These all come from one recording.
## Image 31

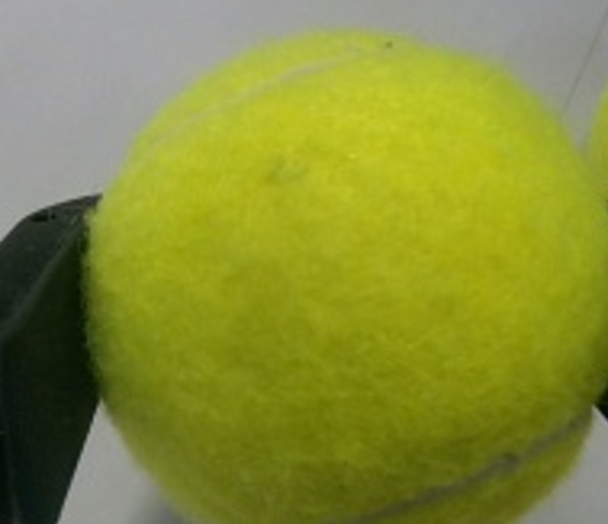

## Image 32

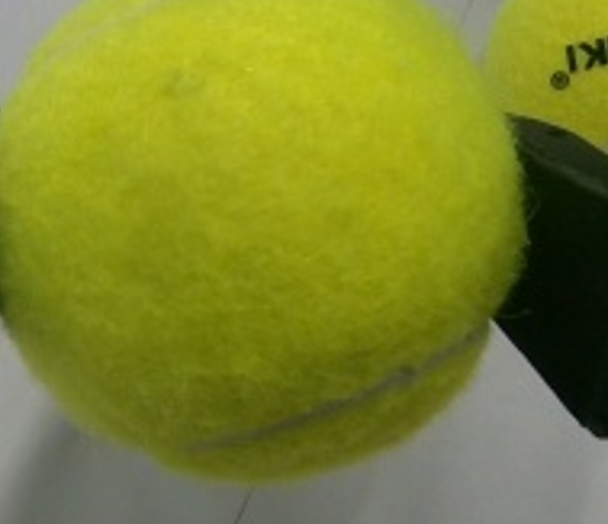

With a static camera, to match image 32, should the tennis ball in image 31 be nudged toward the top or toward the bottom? Toward the top
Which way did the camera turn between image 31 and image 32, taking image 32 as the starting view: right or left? Left
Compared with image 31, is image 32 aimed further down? Yes
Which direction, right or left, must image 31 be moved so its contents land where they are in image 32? Left
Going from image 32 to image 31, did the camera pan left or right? Left
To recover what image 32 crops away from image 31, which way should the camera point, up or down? Up
